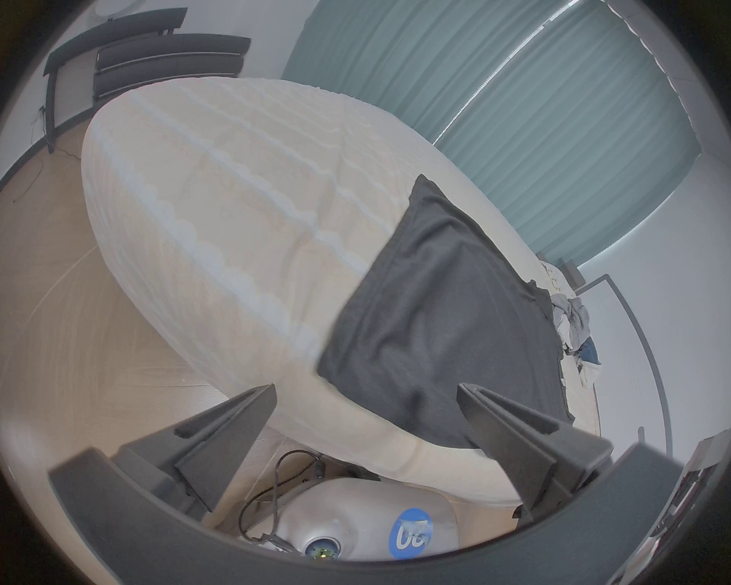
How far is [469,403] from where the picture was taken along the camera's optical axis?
2.98 inches

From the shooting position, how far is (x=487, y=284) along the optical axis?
28.1 centimetres

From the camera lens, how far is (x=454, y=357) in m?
0.168

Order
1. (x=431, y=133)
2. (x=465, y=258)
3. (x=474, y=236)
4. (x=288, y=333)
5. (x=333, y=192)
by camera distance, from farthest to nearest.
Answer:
(x=431, y=133) > (x=474, y=236) > (x=465, y=258) > (x=333, y=192) > (x=288, y=333)

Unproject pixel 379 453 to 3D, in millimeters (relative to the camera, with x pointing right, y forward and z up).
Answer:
(12, 131, -129)

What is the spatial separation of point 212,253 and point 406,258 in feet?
0.541

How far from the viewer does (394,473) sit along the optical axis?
0.439ft

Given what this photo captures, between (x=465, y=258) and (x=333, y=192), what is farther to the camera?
(x=465, y=258)

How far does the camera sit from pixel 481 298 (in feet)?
0.813

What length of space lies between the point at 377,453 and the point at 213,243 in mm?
195

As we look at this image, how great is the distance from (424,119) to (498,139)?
0.571 metres

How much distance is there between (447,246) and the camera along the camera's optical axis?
0.259 meters

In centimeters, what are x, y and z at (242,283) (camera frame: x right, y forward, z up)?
(-7.5, 11.0, 0.6)

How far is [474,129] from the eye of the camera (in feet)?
3.500

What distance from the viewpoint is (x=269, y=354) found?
0.361 ft

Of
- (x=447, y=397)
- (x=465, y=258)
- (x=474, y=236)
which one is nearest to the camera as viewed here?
(x=447, y=397)

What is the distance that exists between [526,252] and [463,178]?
20.16 inches

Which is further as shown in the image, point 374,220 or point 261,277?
point 374,220

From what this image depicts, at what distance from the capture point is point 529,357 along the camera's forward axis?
0.877 ft

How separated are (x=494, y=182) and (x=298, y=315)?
1774 millimetres

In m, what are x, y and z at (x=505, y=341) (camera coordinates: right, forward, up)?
(0.199, 0.238, -0.068)

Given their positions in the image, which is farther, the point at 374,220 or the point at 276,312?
the point at 374,220

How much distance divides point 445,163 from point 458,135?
2.570ft
